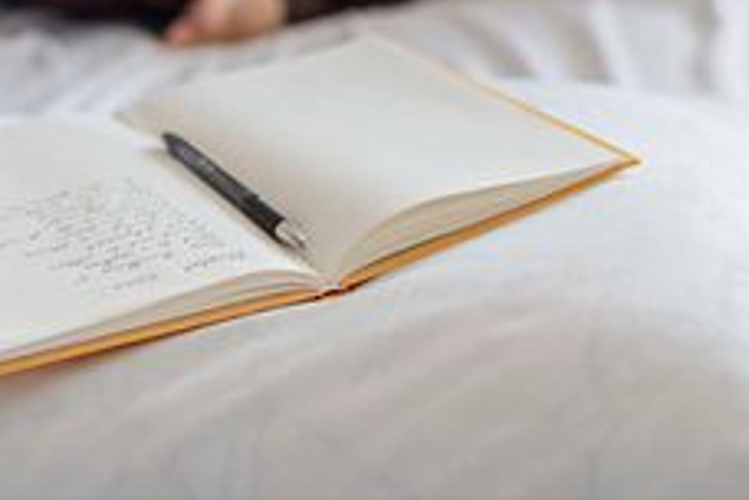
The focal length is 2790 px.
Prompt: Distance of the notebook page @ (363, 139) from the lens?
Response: 105.5 cm.

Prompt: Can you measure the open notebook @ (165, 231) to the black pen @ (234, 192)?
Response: 4.2 cm.

